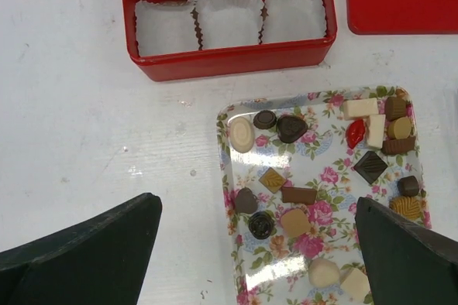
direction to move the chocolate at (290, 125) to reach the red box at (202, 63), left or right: left
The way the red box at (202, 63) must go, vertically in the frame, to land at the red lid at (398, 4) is up.
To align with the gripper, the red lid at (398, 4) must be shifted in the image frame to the left.
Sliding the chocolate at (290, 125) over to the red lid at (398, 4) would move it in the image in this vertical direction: up.
